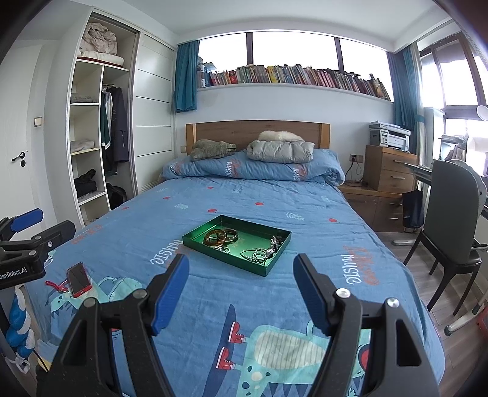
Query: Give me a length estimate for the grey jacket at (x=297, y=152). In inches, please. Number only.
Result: 21
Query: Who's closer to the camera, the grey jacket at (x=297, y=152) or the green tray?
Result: green tray
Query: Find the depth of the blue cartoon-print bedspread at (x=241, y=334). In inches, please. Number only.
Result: 12
